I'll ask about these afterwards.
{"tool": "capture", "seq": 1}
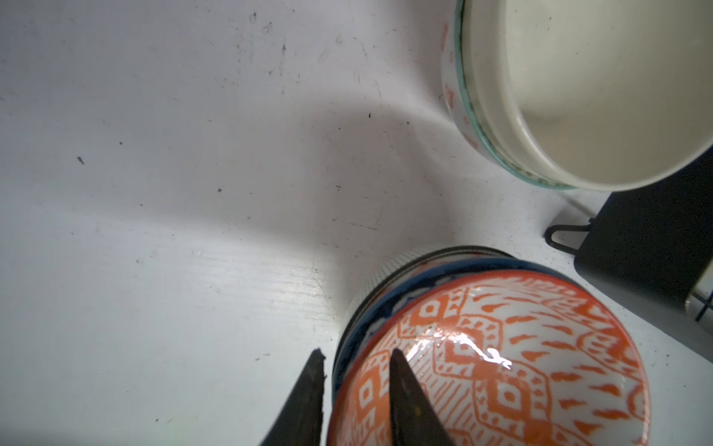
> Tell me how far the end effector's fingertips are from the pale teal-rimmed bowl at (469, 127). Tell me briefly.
approx 3.9 in
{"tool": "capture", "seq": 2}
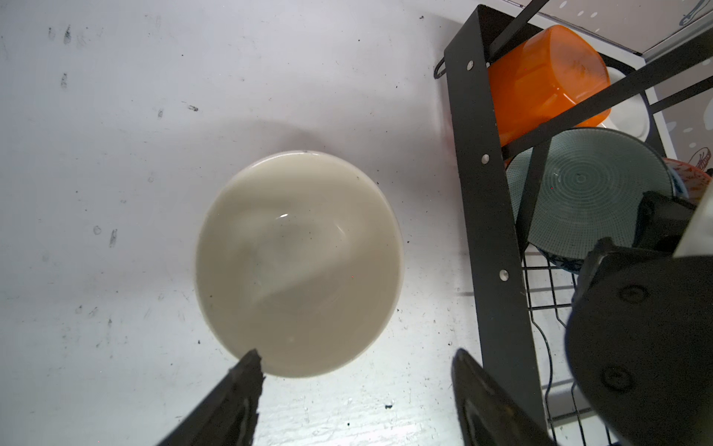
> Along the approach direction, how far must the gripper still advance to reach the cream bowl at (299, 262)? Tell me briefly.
Close to 4.0 in.
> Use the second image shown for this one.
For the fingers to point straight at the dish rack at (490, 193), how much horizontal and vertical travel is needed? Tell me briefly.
Just 4.7 in right and 0.3 in up.
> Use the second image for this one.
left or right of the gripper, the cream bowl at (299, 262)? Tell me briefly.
Confirmed: left.
